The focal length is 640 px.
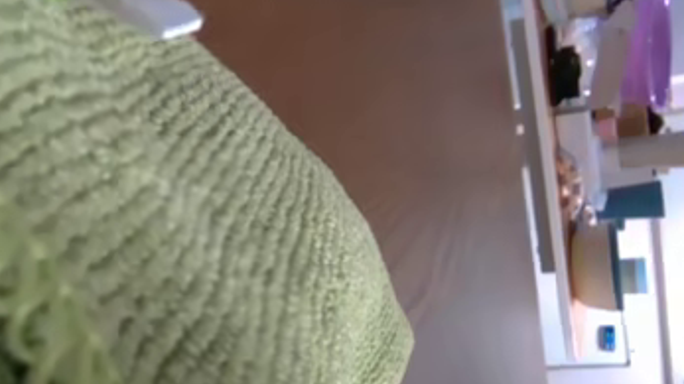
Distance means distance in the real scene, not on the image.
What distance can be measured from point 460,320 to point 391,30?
0.226 meters

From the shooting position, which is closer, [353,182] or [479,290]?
[353,182]

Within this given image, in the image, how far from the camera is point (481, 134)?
671 mm

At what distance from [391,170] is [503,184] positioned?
1.336 feet

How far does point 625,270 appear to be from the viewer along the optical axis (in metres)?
1.360

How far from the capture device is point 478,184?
2.045 ft

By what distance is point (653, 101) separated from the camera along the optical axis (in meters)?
1.751

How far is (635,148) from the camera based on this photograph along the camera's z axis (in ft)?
5.440

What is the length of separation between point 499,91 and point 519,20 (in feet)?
1.338

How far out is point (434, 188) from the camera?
0.473 m

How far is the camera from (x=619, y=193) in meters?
1.621

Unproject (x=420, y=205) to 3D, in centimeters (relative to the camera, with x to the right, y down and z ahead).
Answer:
(5.0, 1.0, 43.5)

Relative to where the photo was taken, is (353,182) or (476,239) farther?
(476,239)

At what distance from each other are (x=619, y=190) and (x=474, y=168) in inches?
45.44

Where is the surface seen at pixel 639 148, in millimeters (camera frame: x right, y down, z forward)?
(702, -100, 1657)

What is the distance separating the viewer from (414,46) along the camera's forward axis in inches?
18.16

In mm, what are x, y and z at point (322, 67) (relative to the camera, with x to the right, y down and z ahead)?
(-10, -57, 302)

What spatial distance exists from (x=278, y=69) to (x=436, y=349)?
24.8 cm

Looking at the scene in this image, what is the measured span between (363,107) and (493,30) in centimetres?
51.0

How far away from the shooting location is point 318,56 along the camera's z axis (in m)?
0.301
